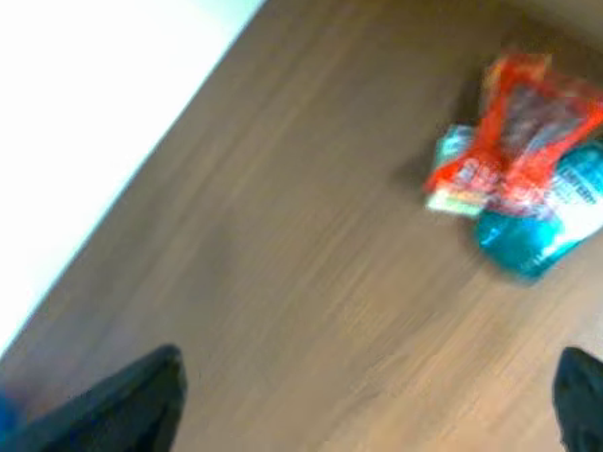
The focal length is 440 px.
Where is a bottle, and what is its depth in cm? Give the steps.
Location: (594, 194)
Edge pixels: (557, 164), (602, 227)
Size in pixels = √((602 − 557)² + (227 − 164)²) = 77 px
Actual size ≈ 6.8 cm
Distance = focal length × actual size / size in pixels = 440 × 6.8 / 77 = 38.9 cm
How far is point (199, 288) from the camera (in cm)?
52.6
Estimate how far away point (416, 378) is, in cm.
43.7
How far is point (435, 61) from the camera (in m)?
0.493
